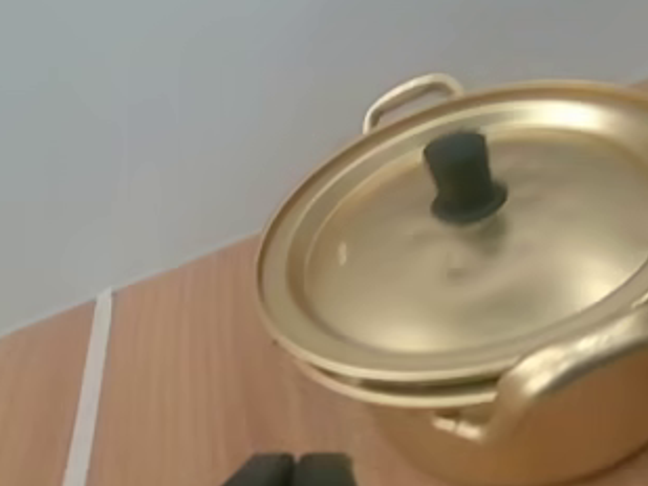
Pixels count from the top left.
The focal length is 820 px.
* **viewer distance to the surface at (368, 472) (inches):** 12.3
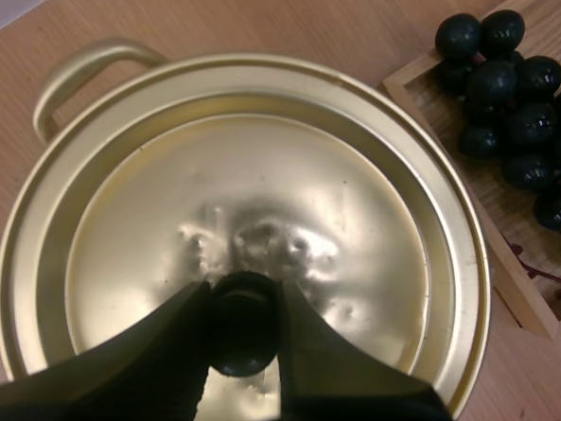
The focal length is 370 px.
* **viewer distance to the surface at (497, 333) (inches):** 8.2
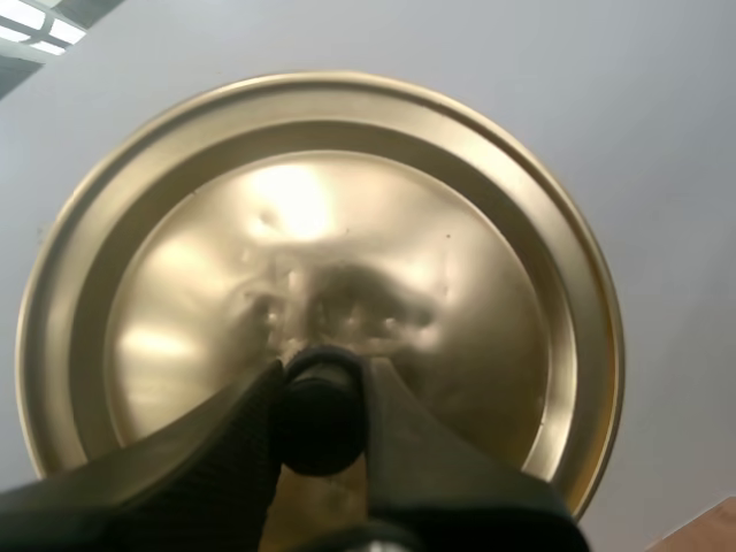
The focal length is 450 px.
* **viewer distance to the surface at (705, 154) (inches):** 15.5
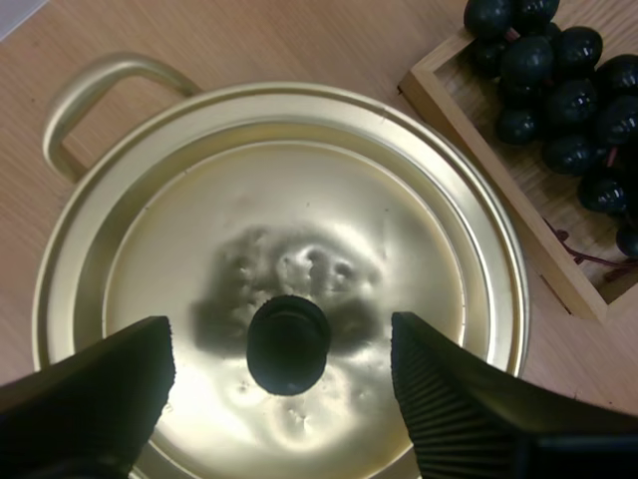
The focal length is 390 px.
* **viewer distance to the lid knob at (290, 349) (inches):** 4.4
